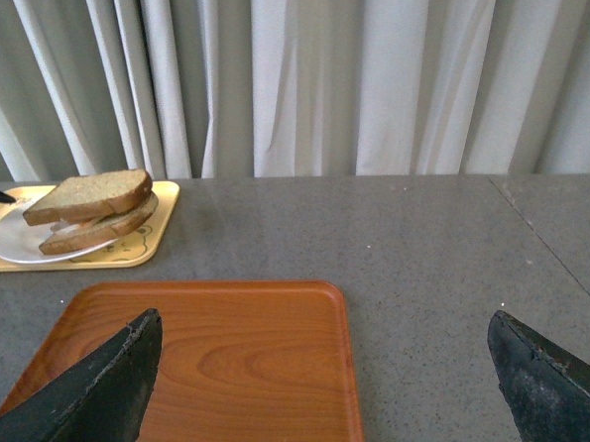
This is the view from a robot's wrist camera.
| point (13, 103) camera distance | 0.66m |
| farther target (point (448, 167), point (391, 5)) | point (448, 167) |
| spatial distance point (152, 415) to point (13, 103) | 0.61m |
| point (24, 316) farther than point (152, 415) by | 0.11m |
| point (322, 16) depth from viewpoint | 0.57m |
| point (47, 264) z-depth | 0.51m |
| point (24, 316) to point (448, 167) straight line | 0.66m |
| est. distance point (391, 5) to point (322, 16) | 0.10m |
